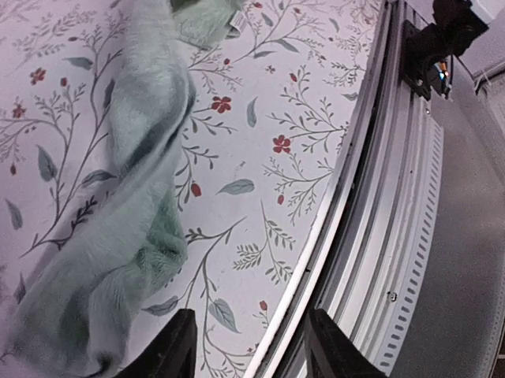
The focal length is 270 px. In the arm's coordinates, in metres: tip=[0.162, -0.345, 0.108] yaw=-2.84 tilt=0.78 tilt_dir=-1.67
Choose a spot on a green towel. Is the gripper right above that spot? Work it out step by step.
Green towel: at (72, 319)
Spot straight below the gripper: (201, 289)
Gap right in the image: about -0.092 m
Gap up in the image: about -0.025 m
Image right, in the arm's axes = (cos(yaw), sin(yaw)) = (cos(-2.84), sin(-2.84)) = (-0.955, -0.297)
Image up, in the arm's axes = (-sin(yaw), cos(yaw)) = (0.297, -0.955)
Move = gap right * image right + gap up * image up = -0.092 * (-0.955, -0.297) + (-0.025) * (0.297, -0.955) = (0.080, 0.051) m
Target = tip + move = (0.162, -0.345) + (0.080, 0.051) = (0.242, -0.294) m
Distance to move = sqrt(0.080^2 + 0.051^2) = 0.095 m
Lined up (within 0.02 m)? 0.095 >= 0.02, so no
